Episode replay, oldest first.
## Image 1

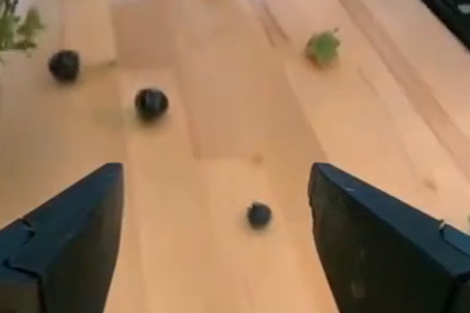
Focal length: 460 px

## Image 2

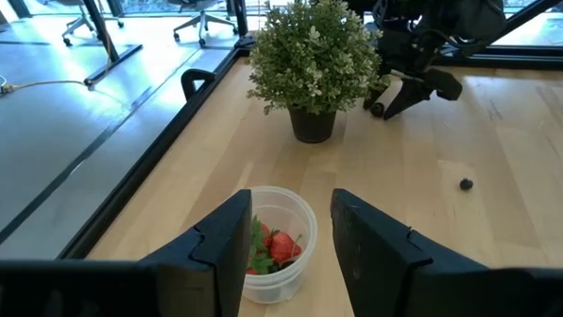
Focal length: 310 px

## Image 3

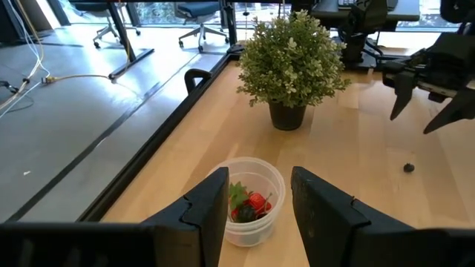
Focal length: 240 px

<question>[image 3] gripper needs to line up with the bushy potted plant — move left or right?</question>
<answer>right</answer>
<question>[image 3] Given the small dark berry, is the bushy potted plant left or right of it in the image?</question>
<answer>left</answer>
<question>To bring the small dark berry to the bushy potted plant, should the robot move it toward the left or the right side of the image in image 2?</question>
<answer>left</answer>
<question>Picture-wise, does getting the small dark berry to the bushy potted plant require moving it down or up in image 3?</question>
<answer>up</answer>
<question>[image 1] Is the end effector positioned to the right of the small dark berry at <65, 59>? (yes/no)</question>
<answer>Yes.</answer>
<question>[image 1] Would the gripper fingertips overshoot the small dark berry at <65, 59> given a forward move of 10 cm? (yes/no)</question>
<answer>No.</answer>
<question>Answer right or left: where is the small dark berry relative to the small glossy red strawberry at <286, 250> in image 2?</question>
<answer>right</answer>
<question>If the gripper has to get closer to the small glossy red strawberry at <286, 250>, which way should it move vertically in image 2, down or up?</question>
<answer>down</answer>
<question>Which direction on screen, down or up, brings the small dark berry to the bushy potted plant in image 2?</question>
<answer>up</answer>
